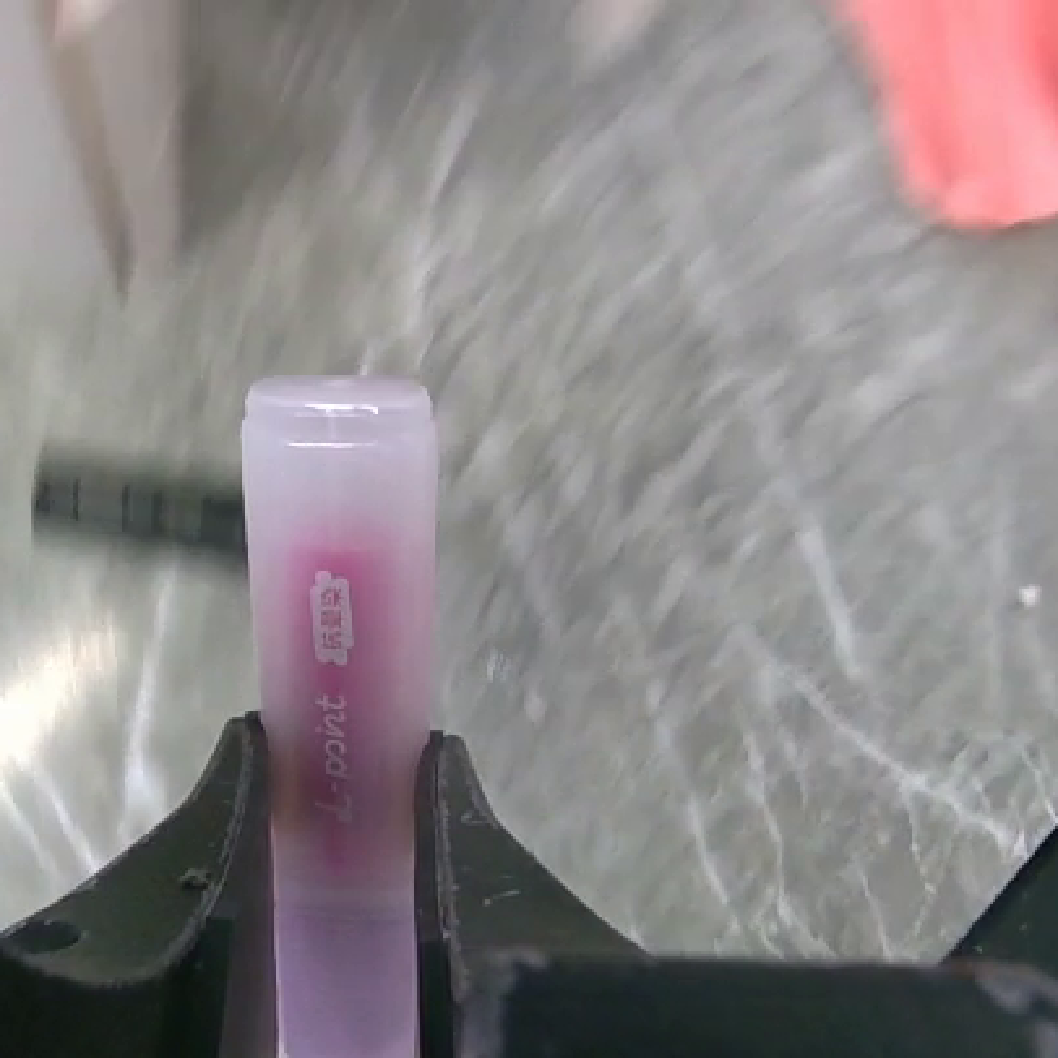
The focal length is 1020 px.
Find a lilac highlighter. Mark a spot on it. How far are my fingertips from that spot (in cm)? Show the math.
Where the fingertips would meet: pixel (365, 753), depth ≈ 14.9 cm
Lilac highlighter: pixel (337, 449), depth ≈ 11.8 cm
Ahead = object depth − fingertip depth = 11.8 − 14.9 = -3.1 cm
Right of the fingertips ≈ -0.2 cm
Down from the fingertips ≈ -3.9 cm
Straight-line distance = √(ahead² + right² + down²) = √((-3.1)² + (-0.2)² + (-3.9)²) = 5.0 cm
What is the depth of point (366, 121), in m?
0.36
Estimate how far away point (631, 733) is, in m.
0.37
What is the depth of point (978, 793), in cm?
39.3
